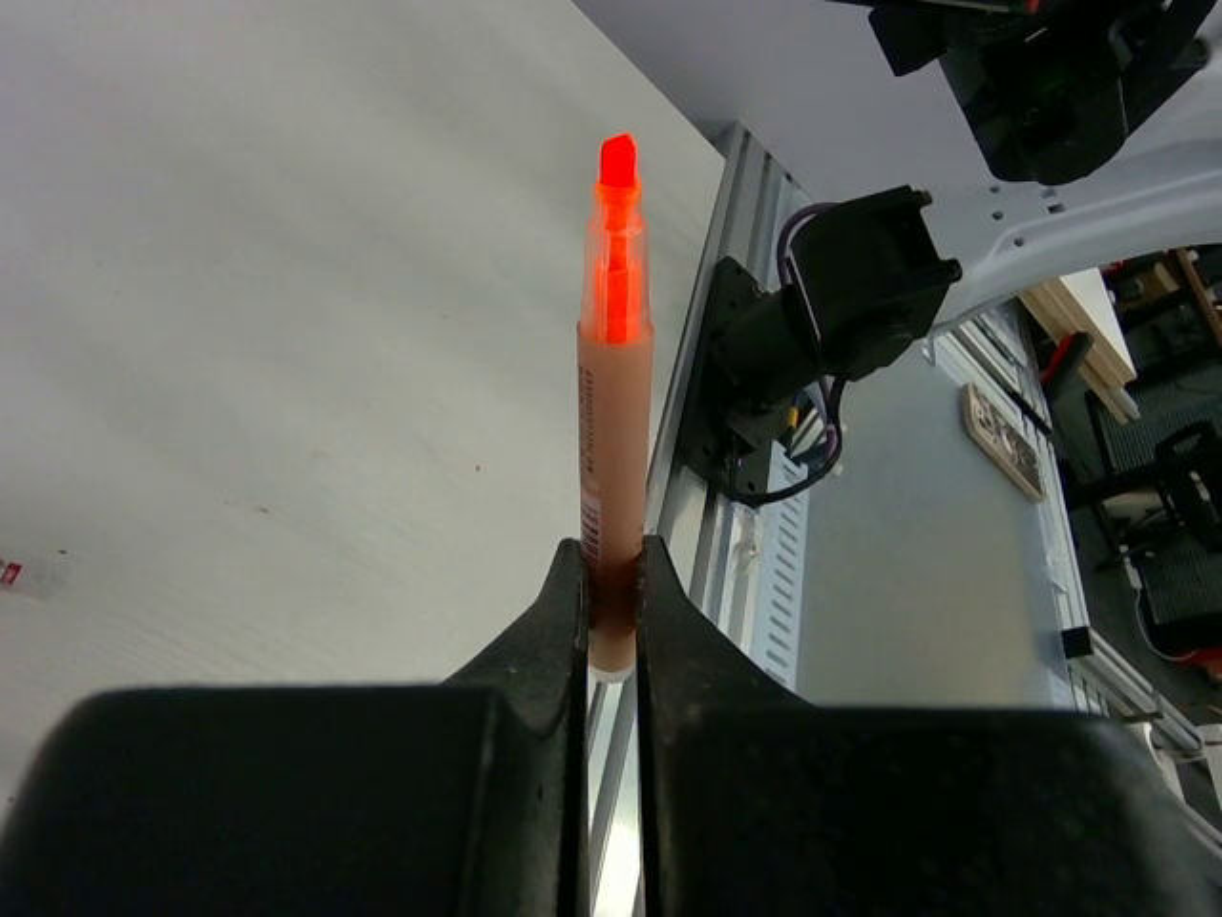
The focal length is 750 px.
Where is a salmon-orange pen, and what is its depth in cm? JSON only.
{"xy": [613, 421], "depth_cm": 10.9}
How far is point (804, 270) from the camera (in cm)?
41.8
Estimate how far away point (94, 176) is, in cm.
27.6
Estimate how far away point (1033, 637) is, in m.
0.678
